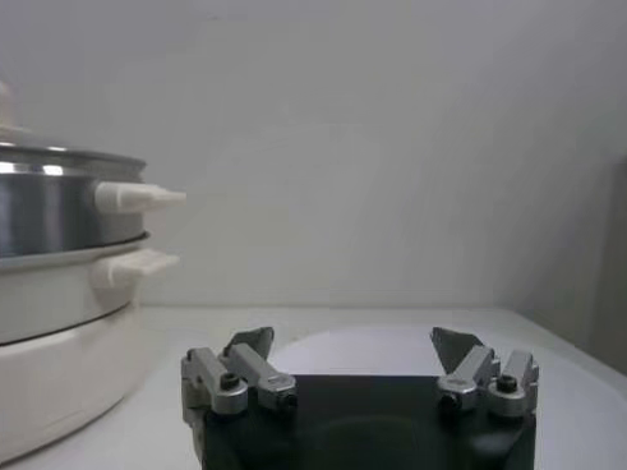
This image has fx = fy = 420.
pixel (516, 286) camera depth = 0.723 metres
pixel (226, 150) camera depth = 0.682 metres
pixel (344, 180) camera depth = 0.693 metres
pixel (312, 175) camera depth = 0.690 metres
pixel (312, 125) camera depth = 0.681 metres
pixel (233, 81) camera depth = 0.670 metres
